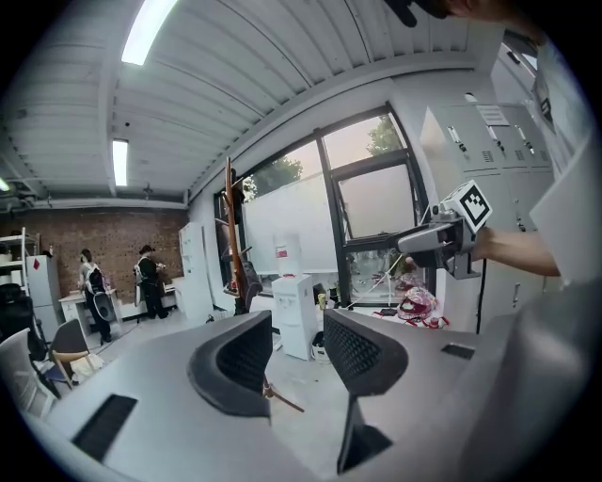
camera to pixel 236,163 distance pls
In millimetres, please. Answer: I'd estimate 2055 mm.
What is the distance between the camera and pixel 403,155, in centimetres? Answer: I'd estimate 112.8 cm.
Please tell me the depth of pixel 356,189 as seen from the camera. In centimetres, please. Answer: Somewhere near 155.0 cm.
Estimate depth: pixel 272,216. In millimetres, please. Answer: Estimated at 2157 mm.
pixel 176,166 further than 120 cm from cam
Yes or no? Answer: Yes
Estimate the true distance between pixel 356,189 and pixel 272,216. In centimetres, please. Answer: About 126.2 cm, straight-line.
